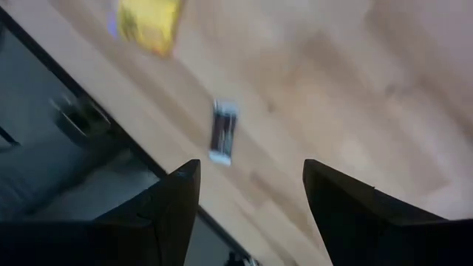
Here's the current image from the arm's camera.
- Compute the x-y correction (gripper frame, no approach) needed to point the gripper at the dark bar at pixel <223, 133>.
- left 1.0 in / down 2.1 in
